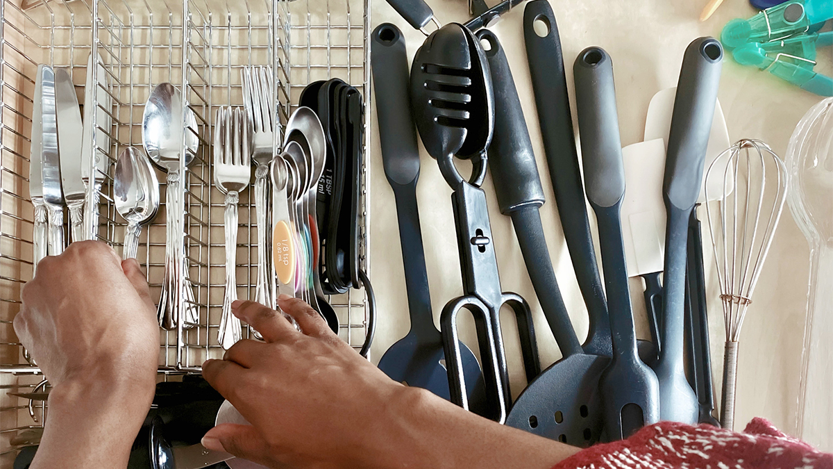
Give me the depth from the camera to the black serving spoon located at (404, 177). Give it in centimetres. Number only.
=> 49.4
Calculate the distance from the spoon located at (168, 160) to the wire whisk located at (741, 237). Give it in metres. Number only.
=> 0.431
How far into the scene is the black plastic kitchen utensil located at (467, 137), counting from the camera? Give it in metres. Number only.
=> 0.483
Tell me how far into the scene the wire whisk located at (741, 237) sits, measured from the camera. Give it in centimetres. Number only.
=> 51.4
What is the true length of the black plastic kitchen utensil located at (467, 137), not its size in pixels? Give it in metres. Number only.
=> 0.280
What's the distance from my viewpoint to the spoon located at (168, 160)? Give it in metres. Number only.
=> 0.481
